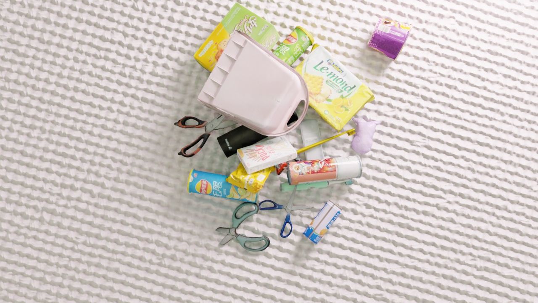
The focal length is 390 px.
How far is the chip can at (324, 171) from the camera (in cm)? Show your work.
Edges: (287, 173), (362, 166)
True size across the line of sight ≈ 22.3 cm
Size in pixels = √((362 − 287)² + (173 − 166)²) = 75 px
Depth = focal length × true size / size in pixels = 390 × 22.3 / 75 = 116.0 cm
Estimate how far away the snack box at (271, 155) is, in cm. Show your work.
Edges: (241, 162), (292, 145)
True size across the line of sight ≈ 15.7 cm
Size in pixels = √((292 − 241)² + (162 − 145)²) = 54 px
Depth = focal length × true size / size in pixels = 390 × 15.7 / 54 = 113.4 cm
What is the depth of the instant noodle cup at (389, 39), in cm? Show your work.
Edges: (397, 21), (381, 53)
True size across the line of sight ≈ 10.4 cm
Size in pixels = √((397 − 381)² + (53 − 21)²) = 36 px
Depth = focal length × true size / size in pixels = 390 × 10.4 / 36 = 112.7 cm
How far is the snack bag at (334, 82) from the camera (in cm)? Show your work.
Edges: (300, 62), (356, 113)
True size across the line of sight ≈ 22.5 cm
Size in pixels = √((356 − 300)² + (113 − 62)²) = 76 px
Depth = focal length × true size / size in pixels = 390 × 22.5 / 76 = 115.5 cm
